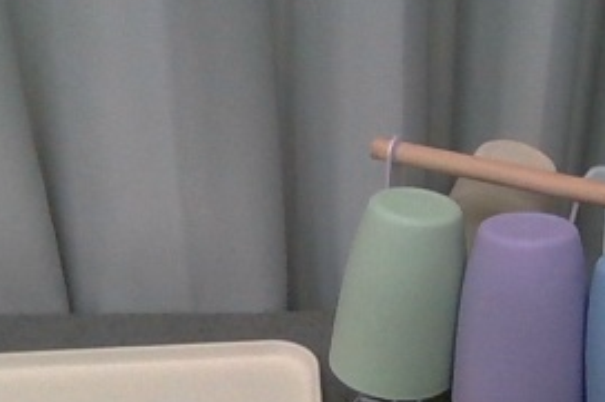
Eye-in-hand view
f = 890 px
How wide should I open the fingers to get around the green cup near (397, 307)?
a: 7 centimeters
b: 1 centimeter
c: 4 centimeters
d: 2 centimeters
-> a
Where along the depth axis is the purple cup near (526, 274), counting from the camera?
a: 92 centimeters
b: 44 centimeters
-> b
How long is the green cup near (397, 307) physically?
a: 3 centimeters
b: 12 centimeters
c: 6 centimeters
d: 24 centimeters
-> b
